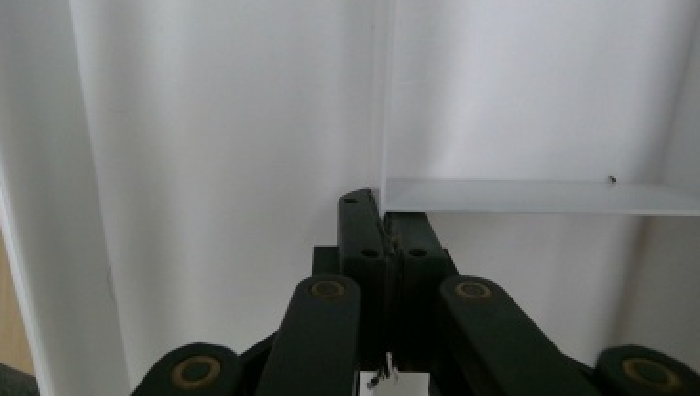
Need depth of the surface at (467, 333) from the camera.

64 mm

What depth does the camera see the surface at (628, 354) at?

61 mm

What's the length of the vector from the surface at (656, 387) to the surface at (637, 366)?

4 mm

